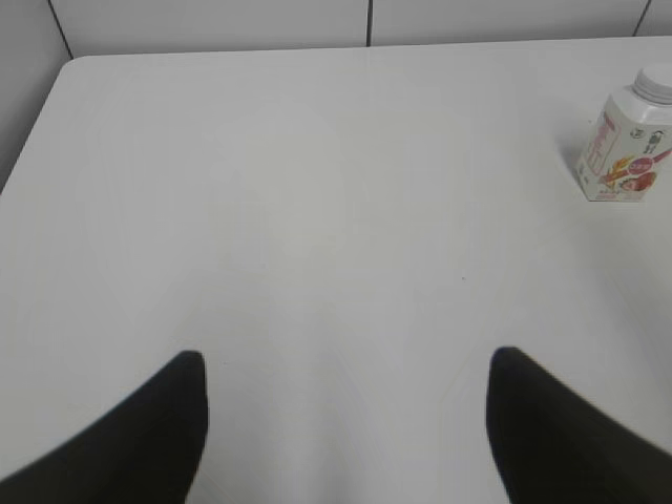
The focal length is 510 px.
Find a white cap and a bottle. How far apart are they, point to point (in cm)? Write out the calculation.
White cap: at (652, 84), depth ≈ 42.2 cm
Bottle: at (624, 156), depth ≈ 45.3 cm
Difference in the image plane ≈ 5.5 cm
Depth difference = 45.3 − 42.2 = 3.1 cm
Straight-line distance = √(difference in the image plane² + depth difference²) = √(5.5² + 3.1²) = 6.3 cm
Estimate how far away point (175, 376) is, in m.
0.10
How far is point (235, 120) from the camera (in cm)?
57.0
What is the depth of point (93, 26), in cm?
65.2
